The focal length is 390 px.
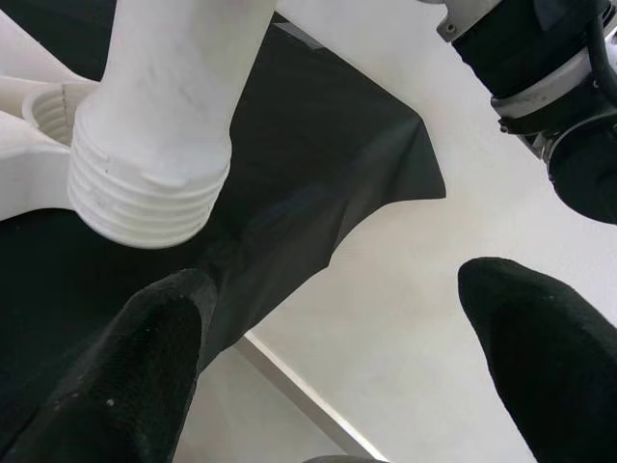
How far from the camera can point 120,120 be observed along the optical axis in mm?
165

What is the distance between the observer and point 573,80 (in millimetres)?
183

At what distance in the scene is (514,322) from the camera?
0.255ft

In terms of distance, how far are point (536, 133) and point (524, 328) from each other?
0.558 ft

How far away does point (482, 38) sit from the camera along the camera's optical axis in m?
0.193

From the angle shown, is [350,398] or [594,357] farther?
[350,398]

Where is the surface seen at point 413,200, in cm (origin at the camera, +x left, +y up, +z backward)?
(-14.7, 4.5, -57.1)

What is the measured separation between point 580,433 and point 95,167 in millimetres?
181

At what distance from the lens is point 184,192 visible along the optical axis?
0.180 m

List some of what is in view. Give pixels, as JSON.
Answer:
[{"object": "open socket", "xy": [49, 105]}]

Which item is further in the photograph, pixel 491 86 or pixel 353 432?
pixel 353 432

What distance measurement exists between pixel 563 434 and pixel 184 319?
7.0 centimetres

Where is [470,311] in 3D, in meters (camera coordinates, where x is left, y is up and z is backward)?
(-0.038, -0.019, -0.094)

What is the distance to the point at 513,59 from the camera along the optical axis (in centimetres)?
19.1

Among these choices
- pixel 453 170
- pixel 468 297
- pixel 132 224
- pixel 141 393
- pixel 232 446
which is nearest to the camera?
pixel 141 393

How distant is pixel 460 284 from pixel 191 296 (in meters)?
0.067

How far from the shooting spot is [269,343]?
0.905 meters

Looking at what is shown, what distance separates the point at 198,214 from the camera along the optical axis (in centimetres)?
19.7
